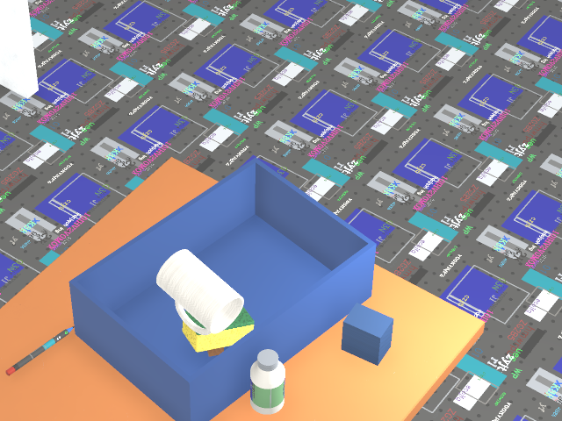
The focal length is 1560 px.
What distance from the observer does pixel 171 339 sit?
92.50 inches

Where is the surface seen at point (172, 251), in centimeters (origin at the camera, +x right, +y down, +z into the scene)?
(-16.8, 6.3, 241.7)

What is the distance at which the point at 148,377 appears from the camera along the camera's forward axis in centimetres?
223.8

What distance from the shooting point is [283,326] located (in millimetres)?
2260

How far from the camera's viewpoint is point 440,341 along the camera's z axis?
236.1 centimetres

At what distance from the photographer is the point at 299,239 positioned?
247.8 cm

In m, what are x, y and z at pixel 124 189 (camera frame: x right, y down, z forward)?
(-0.357, -0.049, 3.541)

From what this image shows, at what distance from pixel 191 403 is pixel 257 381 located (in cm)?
10.0

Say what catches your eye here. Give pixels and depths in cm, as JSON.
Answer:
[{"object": "pen", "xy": [38, 351], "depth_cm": 232.2}, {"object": "block", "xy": [367, 333], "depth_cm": 228.8}]

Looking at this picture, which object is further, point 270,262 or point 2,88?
point 2,88

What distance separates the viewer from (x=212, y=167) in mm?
3596

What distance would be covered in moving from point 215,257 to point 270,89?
1375 mm

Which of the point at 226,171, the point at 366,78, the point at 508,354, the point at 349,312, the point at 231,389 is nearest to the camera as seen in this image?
the point at 231,389

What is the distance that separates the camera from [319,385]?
2298 mm

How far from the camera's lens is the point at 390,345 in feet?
7.696

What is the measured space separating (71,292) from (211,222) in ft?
0.915

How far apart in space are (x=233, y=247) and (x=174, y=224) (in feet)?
0.462

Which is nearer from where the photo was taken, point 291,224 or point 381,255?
point 291,224
